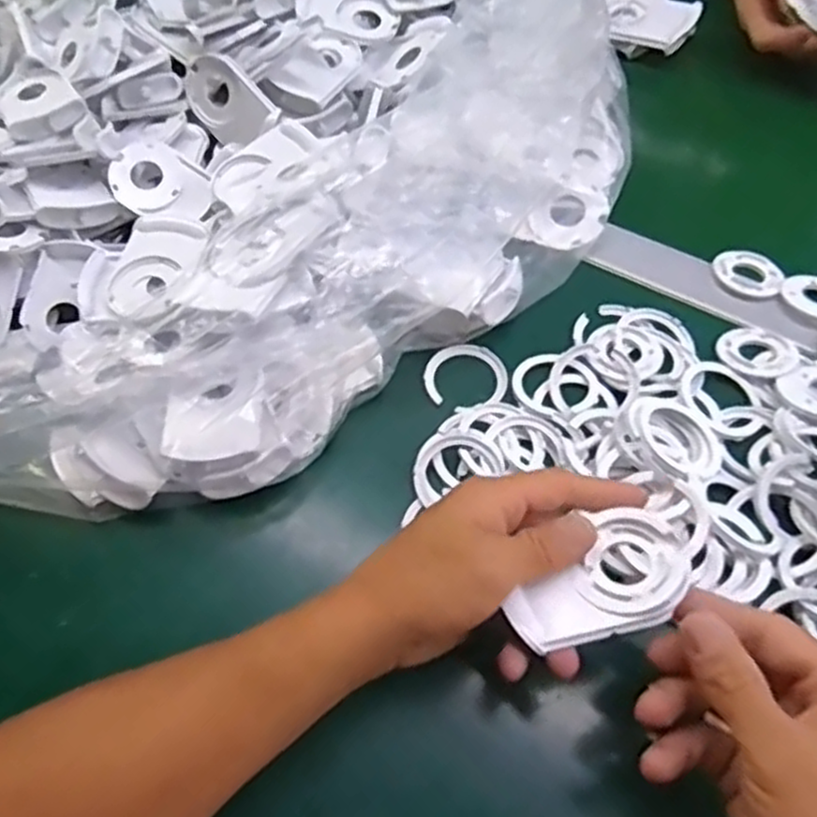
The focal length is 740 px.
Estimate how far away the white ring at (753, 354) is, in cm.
46.0
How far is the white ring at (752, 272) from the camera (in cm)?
50.0
